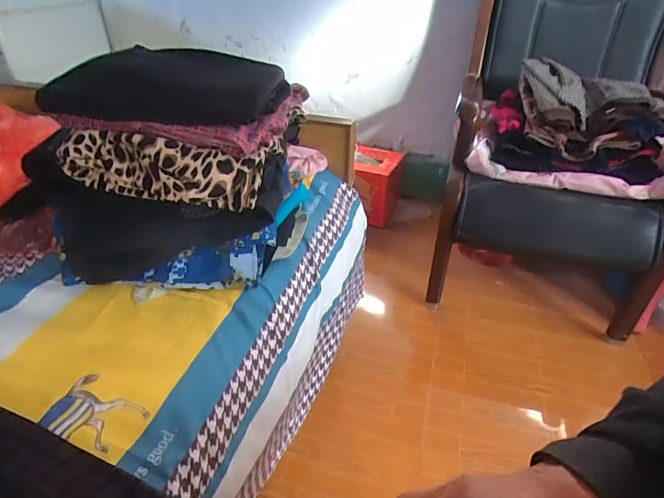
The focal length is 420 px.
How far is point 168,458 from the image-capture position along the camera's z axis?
49.6 cm

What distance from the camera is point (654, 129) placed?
1.091m

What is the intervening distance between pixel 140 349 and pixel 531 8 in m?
2.356

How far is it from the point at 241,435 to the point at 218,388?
0.076 m

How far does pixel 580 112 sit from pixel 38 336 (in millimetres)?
1324

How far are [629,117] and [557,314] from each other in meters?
0.634

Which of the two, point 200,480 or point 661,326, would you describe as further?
point 661,326

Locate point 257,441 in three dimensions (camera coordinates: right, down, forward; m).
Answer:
(-0.112, 0.291, 0.633)

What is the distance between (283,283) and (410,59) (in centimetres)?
125.3

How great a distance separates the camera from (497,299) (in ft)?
4.795

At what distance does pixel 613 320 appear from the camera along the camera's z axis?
1278mm

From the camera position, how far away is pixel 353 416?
1106 millimetres

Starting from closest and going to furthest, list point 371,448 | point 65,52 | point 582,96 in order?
point 371,448 < point 582,96 < point 65,52

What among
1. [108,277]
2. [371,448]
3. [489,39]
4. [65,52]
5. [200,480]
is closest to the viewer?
[200,480]

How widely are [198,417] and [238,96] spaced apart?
424mm

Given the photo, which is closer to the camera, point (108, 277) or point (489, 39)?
point (108, 277)

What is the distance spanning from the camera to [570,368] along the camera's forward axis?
1228mm

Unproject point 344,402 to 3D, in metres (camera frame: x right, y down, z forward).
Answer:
(0.033, 0.416, 1.138)

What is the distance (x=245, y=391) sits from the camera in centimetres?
60.9

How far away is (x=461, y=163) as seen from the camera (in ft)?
4.272

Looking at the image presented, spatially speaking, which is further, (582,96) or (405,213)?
(405,213)

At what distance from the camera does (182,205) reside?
56.5cm

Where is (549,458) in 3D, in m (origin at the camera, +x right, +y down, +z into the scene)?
(0.169, 0.163, 0.326)
